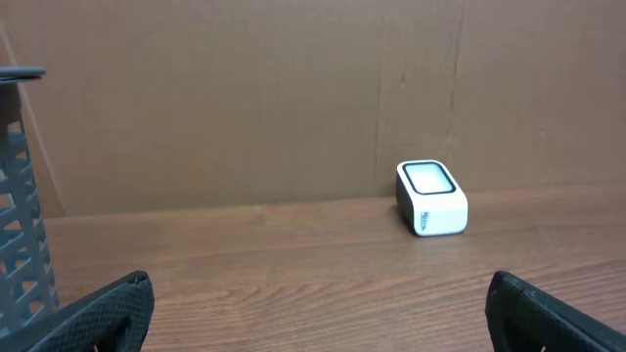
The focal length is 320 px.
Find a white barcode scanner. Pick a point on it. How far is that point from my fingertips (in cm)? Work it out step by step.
Where the fingertips would meet: at (312, 289), depth: about 9.5 cm
White barcode scanner: at (431, 198), depth: about 49.8 cm
Ahead = object depth - fingertip depth = 49.8 - 9.5 = 40.3 cm
Right of the fingertips: about 18.4 cm
Down from the fingertips: about 0.1 cm
Straight-line distance = sqrt(ahead^2 + right^2 + down^2) = sqrt(40.3^2 + 18.4^2 + 0.1^2) = 44.3 cm
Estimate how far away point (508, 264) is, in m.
0.437
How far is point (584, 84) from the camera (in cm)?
61.0
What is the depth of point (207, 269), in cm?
45.2
